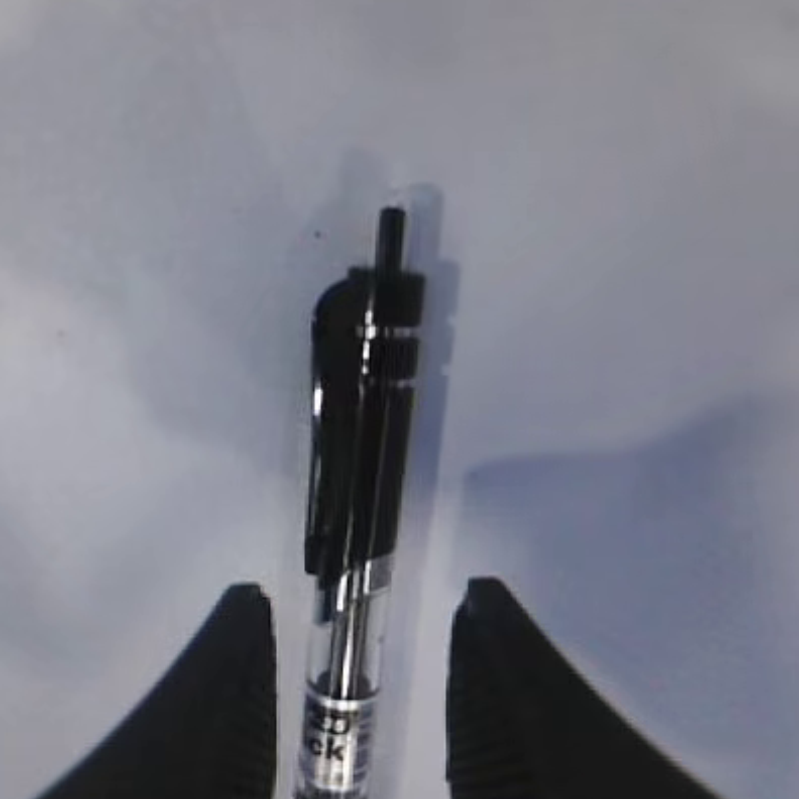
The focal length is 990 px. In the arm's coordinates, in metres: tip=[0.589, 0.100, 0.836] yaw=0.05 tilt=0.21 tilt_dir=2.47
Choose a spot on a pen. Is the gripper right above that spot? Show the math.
Pen: at (360, 561)
Going straight down, the gripper lands at: (376, 528)
Gap right in the picture ≈ -0.002 m
Gap up in the picture ≈ -0.005 m
Picture right, in the arm's axes = (cos(yaw), sin(yaw)) = (cos(0.05), sin(0.05)) = (0.999, 0.050)
Picture up, in the arm's axes = (-sin(yaw), cos(yaw)) = (-0.050, 0.999)
Move = gap right × picture right + gap up × picture up = -0.002 × (0.999, 0.050) + (-0.005) × (-0.050, 0.999) = (-0.002, -0.005) m
Target = tip + move = (0.589, 0.100) + (-0.002, -0.005) = (0.587, 0.095) m
Length of the move = √((-0.002)² + (-0.005)²) = 0.005 m
Lined up (within 0.02 m)? 0.005 < 0.02, so yes
